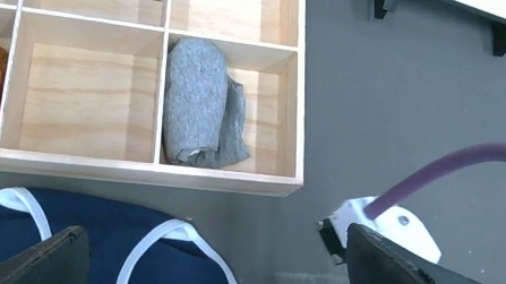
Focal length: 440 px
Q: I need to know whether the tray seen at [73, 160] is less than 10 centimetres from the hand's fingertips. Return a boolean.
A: False
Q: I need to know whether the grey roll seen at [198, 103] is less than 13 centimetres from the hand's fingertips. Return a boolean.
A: False
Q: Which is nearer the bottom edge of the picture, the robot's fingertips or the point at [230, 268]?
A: The point at [230, 268]
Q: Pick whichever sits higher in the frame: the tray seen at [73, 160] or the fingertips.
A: The tray seen at [73, 160]
